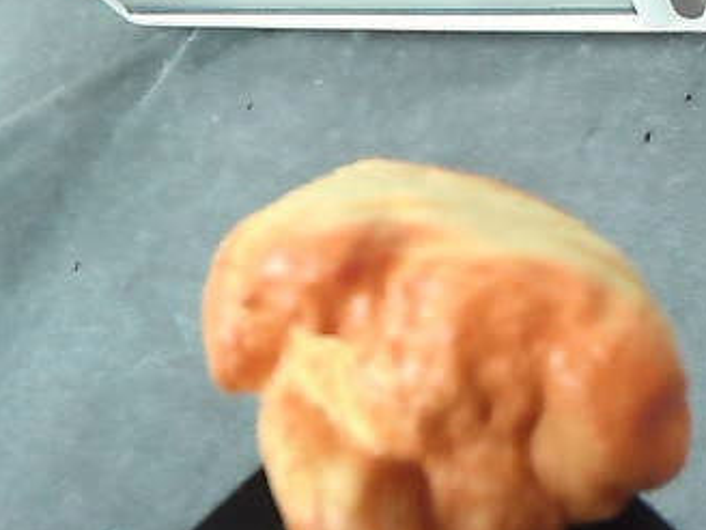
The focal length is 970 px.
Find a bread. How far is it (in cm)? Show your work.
Pixel: (442, 395)
Edge pixels: (278, 511), (671, 329)
Size in pixels = sqrt((671 - 278)**2 + (511 - 329)**2) = 433 px
Real size ~ 4.0 cm
Distance = focal length * real size / size in pixels = 970 * 4.0 / 433 = 9.0 cm
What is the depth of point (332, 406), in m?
0.09
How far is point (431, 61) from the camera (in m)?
0.46
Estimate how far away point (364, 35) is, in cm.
48.7
